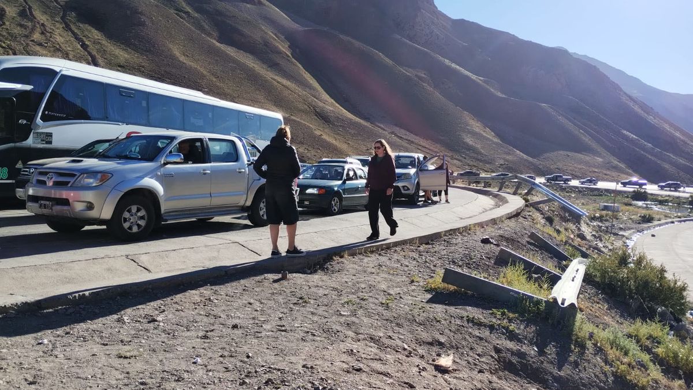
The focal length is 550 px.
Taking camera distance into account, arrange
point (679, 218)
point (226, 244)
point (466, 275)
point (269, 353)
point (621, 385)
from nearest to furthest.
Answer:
point (269, 353), point (621, 385), point (466, 275), point (226, 244), point (679, 218)

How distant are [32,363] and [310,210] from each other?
1180cm

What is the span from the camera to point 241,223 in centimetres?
1186

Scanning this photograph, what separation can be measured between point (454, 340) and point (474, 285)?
5.26ft

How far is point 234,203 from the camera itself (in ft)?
34.4

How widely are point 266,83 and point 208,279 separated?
67.4m

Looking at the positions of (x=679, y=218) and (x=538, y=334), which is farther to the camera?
(x=679, y=218)

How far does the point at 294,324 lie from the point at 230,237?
440 centimetres

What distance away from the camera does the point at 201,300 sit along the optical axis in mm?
5879

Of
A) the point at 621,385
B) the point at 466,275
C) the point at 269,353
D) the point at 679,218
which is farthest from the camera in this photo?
the point at 679,218

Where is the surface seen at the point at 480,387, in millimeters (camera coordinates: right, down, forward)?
(1127, 1620, 4672)

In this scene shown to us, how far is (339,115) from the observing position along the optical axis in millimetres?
77000

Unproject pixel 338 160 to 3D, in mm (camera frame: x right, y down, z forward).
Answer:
(-313, -1391, 22266)

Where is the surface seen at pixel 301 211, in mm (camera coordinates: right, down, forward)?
(-1293, 461, 15812)

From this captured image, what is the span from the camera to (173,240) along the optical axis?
8852 mm

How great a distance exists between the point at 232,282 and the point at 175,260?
119cm

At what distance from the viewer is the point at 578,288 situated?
7.95 m

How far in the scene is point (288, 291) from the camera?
6.49 metres

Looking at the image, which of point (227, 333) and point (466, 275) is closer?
point (227, 333)

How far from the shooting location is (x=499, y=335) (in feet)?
19.1

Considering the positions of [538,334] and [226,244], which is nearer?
[538,334]

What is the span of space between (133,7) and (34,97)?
64602mm

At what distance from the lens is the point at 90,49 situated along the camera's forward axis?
186 feet
